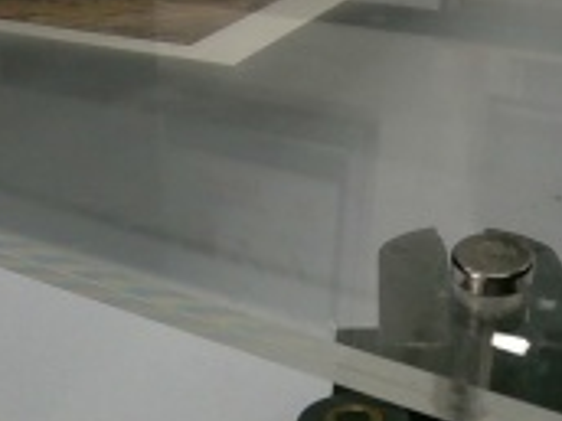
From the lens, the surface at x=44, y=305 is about 180 mm away.
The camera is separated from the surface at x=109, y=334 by 168 mm.
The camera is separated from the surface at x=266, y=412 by 144 mm.
